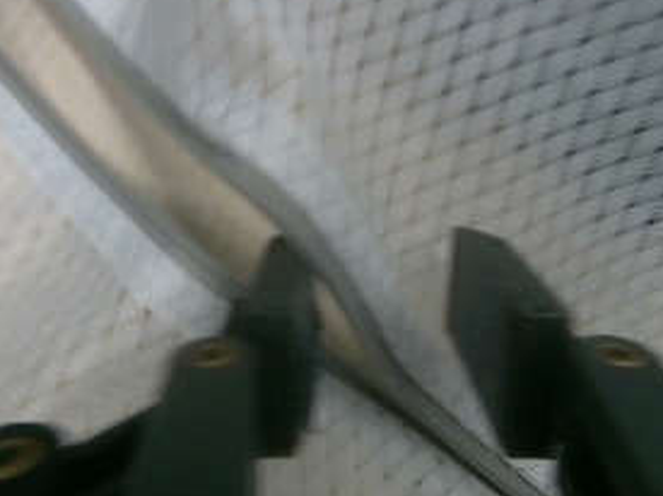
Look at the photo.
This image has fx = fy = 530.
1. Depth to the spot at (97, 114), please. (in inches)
5
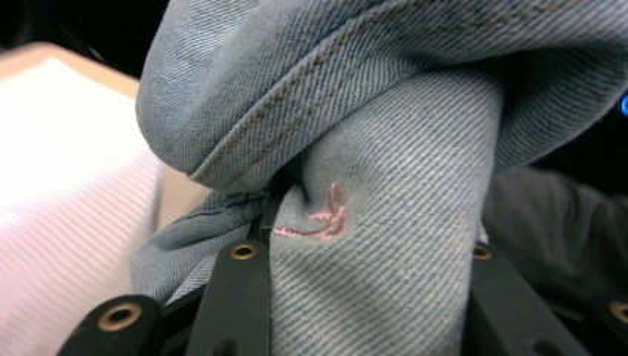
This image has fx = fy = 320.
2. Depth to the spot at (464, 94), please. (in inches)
3
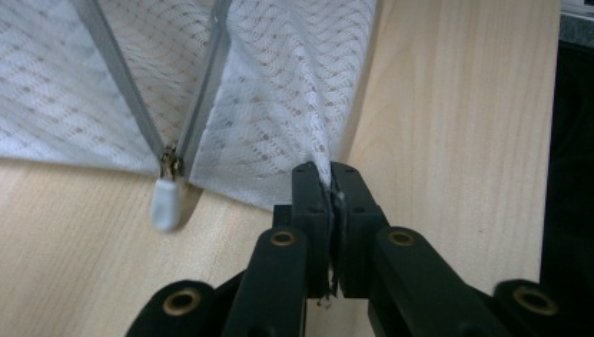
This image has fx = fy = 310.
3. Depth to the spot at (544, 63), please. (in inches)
5
